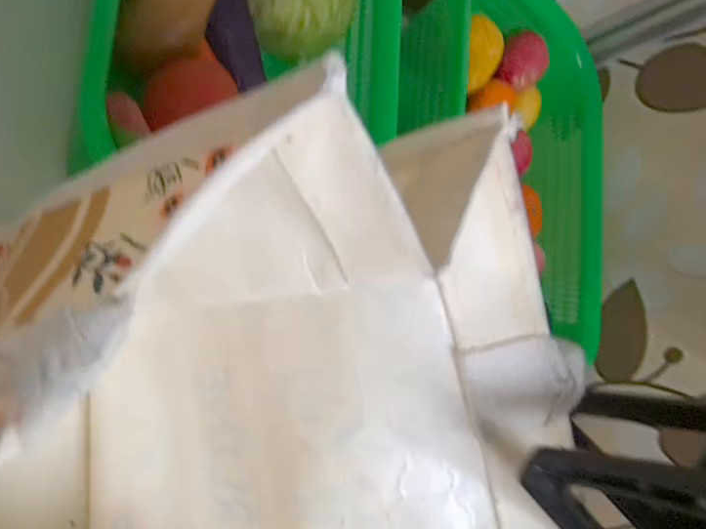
Depth-wise, of the spot at pixel <182, 512> and the spot at pixel <8, 433>, the nearer is the spot at pixel <8, 433>.
From the lens, the spot at pixel <559, 355> is about 11.1 inches away.
The camera's distance to the spot at pixel <559, 21> is greater than its distance to the spot at pixel <307, 164> by 25.3 inches.
The depth at the spot at pixel <488, 95> is 30.5 inches.
In the real scene, the spot at pixel <488, 95> and the spot at pixel <307, 164> are separated by 23.6 inches, point to point.
The picture puts the spot at pixel <643, 265> at a depth of 35.1 inches.
Straight-line distance, the spot at pixel <643, 265> to the spot at pixel <8, 433>: 33.8 inches.
